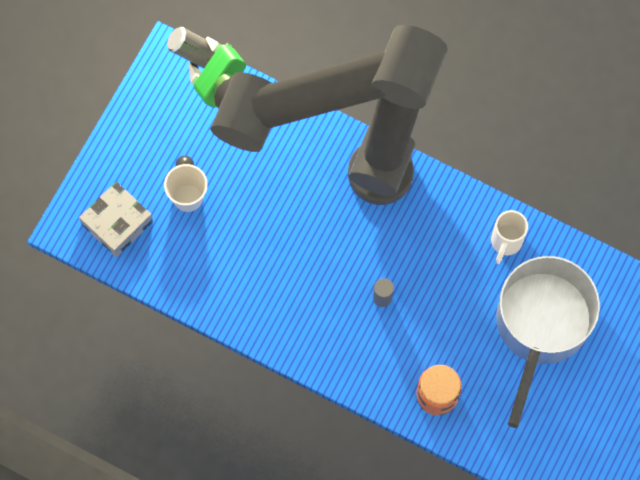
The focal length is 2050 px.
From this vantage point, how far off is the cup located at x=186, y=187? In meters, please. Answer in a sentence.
It's about 4.30 m away.
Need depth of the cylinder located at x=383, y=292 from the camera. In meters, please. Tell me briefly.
4.16 m.
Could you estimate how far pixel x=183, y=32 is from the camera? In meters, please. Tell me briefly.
Depth: 3.99 m.
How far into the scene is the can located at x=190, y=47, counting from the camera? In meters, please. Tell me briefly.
Roughly 3.99 m from the viewpoint.
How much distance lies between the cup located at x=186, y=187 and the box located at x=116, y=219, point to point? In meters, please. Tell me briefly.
~0.17 m
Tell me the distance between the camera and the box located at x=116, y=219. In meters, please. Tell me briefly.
4.23 m, roughly.
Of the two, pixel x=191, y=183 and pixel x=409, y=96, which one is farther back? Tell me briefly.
pixel x=191, y=183
